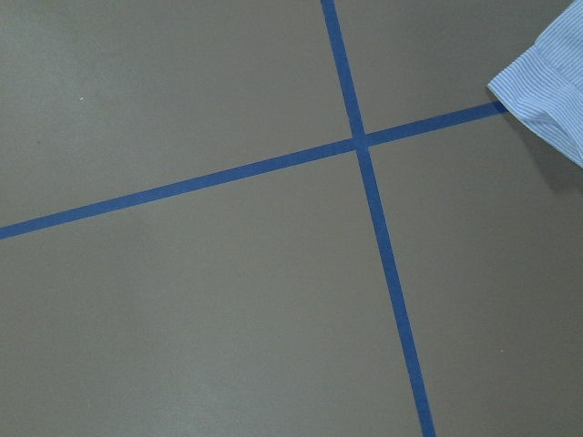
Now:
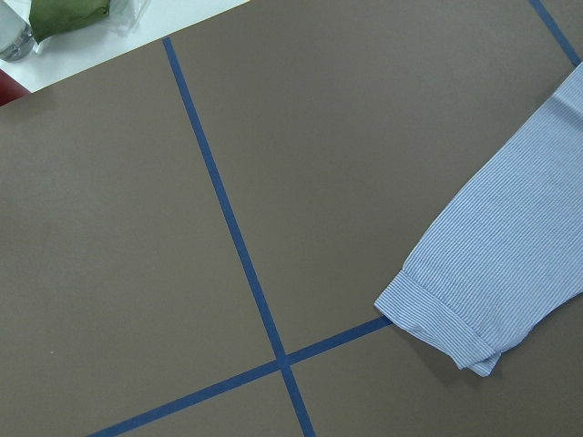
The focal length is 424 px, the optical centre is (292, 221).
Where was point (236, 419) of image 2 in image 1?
[296, 198]
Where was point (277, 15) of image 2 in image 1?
out of view
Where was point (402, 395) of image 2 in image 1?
[499, 196]
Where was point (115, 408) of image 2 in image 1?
[156, 170]
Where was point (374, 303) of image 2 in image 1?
[488, 84]
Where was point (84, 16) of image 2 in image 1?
out of view
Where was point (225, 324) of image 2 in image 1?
[295, 89]
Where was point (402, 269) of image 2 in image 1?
[534, 44]
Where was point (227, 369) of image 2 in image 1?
[291, 141]
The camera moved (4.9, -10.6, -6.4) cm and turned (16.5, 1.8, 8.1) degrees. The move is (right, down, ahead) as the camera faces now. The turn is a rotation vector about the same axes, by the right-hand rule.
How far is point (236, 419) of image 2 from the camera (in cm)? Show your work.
In image 1: (296, 198)
Lens distortion: small
With the camera's turn undone = (296, 198) rotated by (-16.5, -1.8, -8.1) degrees = (288, 322)
Shift in y = 322 − 419 = -97 px
Pixels from centre = 322 − 221 = 101 px
Depth = (focal length × move down − pixels from centre × move ahead) ÷ shift = (424 × (-10.6) − 101 × (-6.4)) ÷ (-97) = (-4494.4 − (-646.4)) ÷ (-97) = -3848 ÷ (-97) = 39.7 cm
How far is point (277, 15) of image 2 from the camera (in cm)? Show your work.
In image 1: out of view, so can't triangulate
Estimated depth ≈ 49.9 cm
